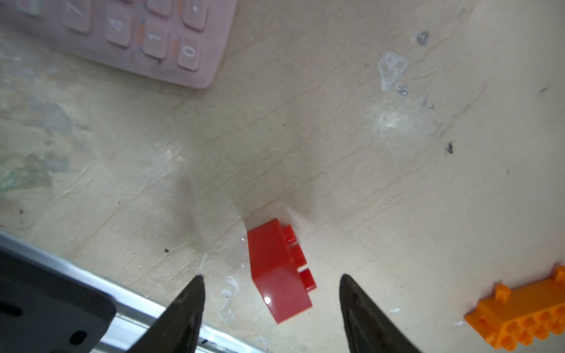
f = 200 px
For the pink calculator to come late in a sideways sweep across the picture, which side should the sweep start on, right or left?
right
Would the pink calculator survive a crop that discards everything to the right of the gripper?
yes
